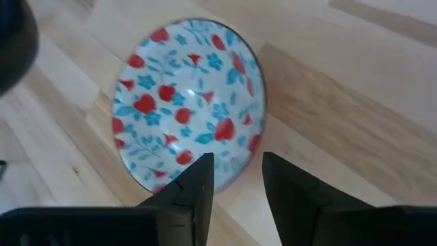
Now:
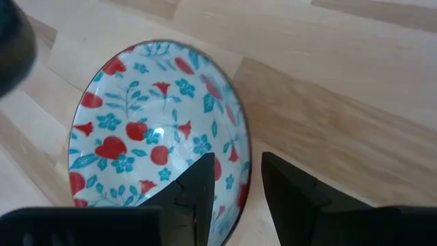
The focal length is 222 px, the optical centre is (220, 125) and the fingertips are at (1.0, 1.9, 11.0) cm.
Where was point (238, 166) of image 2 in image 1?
[251, 129]
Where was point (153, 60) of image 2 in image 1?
[193, 34]
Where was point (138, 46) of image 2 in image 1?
[185, 21]
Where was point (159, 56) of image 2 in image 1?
[199, 31]
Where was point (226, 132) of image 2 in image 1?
[243, 102]
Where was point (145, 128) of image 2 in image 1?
[173, 92]
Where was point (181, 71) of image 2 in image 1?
[214, 46]
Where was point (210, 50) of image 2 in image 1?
[240, 33]
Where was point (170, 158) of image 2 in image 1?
[192, 119]
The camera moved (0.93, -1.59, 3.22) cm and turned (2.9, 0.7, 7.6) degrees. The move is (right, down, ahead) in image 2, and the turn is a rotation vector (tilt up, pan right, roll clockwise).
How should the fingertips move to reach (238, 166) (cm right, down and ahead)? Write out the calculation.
Match in image 1: (251, 129)
Lens distortion: small
With the camera's turn undone = (251, 129) rotated by (-2.9, -0.7, -7.6) degrees = (249, 136)
Disparity in y = 136 - 166 = -30 px
Pixels from centre = 136 - 125 = 11 px
Depth = (focal length × move down - pixels from centre × move ahead) / disparity = (222 × (-1.59) - 11 × 3.22) / (-30) = (-352.98 - 35.42) / (-30) = -388.4 / (-30) = 12.9 cm
Right of the camera = (x - centre x) × depth / focal length = (238 - 220) × 12.9 / 222 = 1.0 cm
Down from the camera = (y - centre y) × depth / focal length = (166 - 125) × 12.9 / 222 = 2.4 cm
Offset = (right, down, depth) - fingertips = (1.0, 2.4, 12.9) - (1.0, 1.9, 11.0) = (0.0, 0.5, 1.9) cm
Would closing now pinch that exact spot? no
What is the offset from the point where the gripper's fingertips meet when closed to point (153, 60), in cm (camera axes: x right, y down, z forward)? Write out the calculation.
Match in image 1: (193, 34)
Lens distortion: small
With the camera's turn undone = (193, 34) rotated by (-2.9, -0.7, -7.6) degrees = (180, 51)
Disparity in x = 180 - 153 = 27 px
Pixels from centre = 180 - 220 = -40 px
Depth = (focal length × move right - pixels from centre × move ahead) / disparity = (222 × 0.93 - (-40) × 3.22) / 27 = (206.46 - (-128.8)) / 27 = 335.26 / 27 = 12.4 cm
Right of the camera = (x - centre x) × depth / focal length = (153 - 220) × 12.4 / 222 = -3.7 cm
Down from the camera = (y - centre y) × depth / focal length = (60 - 125) × 12.4 / 222 = -3.6 cm
Offset = (right, down, depth) - fingertips = (-3.7, -3.6, 12.4) - (1.0, 1.9, 11.0) = (-4.7, -5.5, 1.4) cm
Would closing now pinch that exact spot? no
